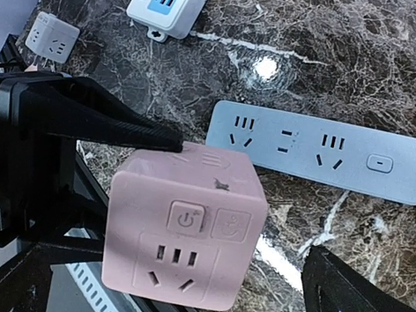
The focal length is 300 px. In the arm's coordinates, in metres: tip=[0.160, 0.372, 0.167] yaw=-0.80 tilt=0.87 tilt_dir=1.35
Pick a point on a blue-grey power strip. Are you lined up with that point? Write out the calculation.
Blue-grey power strip: pixel (317, 150)
Going straight down, the gripper lands at: (201, 257)
Gap right in the image ≈ 0.032 m
Gap up in the image ≈ 0.050 m
Image right, in the arm's axes = (cos(yaw), sin(yaw)) = (cos(-0.80), sin(-0.80)) = (0.697, -0.717)
Image up, in the arm's axes = (-sin(yaw), cos(yaw)) = (0.717, 0.697)
Move = gap right × image right + gap up × image up = 0.032 × (0.697, -0.717) + 0.050 × (0.717, 0.697) = (0.058, 0.012) m
New position = tip + move = (0.160, 0.372) + (0.058, 0.012) = (0.218, 0.384) m
Length of the move = √(0.058² + 0.012²) = 0.059 m
Lined up (within 0.02 m)? 0.059 ≥ 0.02, so no
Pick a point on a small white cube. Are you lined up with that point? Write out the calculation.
Small white cube: pixel (50, 35)
Going straight down, the gripper lands at: (201, 257)
Gap right in the image ≈ -0.282 m
Gap up in the image ≈ 0.228 m
Image right, in the arm's axes = (cos(yaw), sin(yaw)) = (cos(-0.80), sin(-0.80)) = (0.697, -0.717)
Image up, in the arm's axes = (-sin(yaw), cos(yaw)) = (0.717, 0.697)
Move = gap right × image right + gap up × image up = -0.282 × (0.697, -0.717) + 0.228 × (0.717, 0.697) = (-0.033, 0.361) m
New position = tip + move = (0.160, 0.372) + (-0.033, 0.361) = (0.127, 0.733) m
Length of the move = √((-0.033)² + 0.361²) = 0.363 m
Lined up (within 0.02 m)? 0.363 ≥ 0.02, so no
